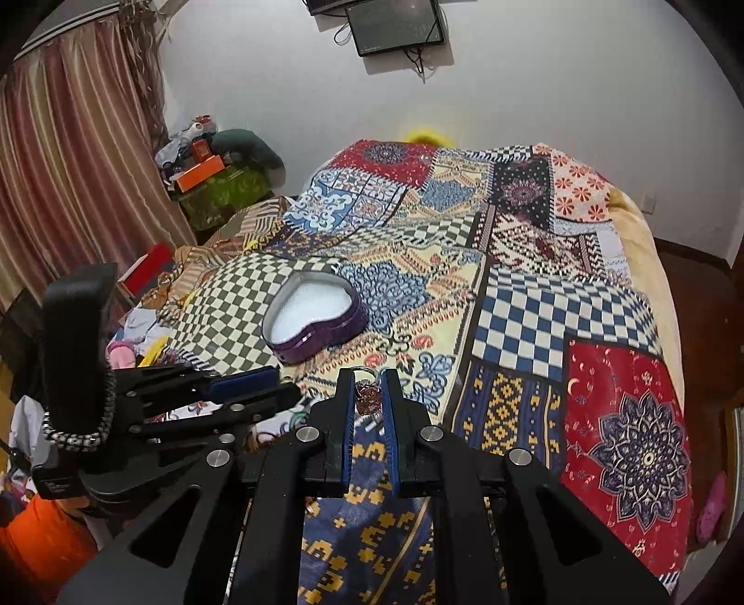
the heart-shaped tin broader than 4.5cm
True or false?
True
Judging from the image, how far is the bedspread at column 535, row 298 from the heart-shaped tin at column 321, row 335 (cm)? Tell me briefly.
20.2cm
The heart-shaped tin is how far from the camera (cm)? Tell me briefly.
Maybe 26.3cm.
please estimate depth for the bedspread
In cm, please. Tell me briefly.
Estimated at 23.0cm.
